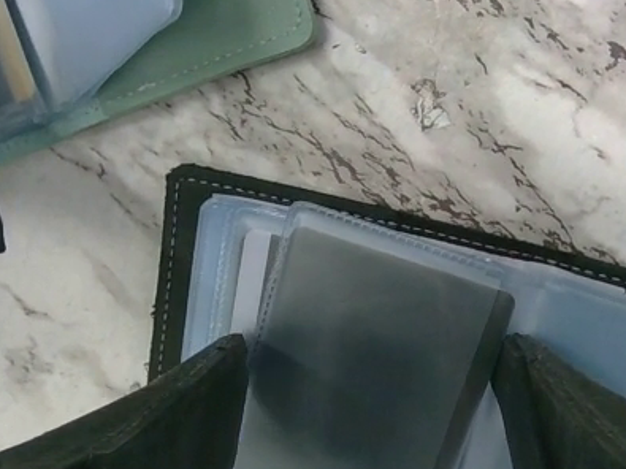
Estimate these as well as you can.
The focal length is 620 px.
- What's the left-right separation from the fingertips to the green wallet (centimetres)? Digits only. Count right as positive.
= -2.9
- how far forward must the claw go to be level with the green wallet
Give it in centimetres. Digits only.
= 5.4
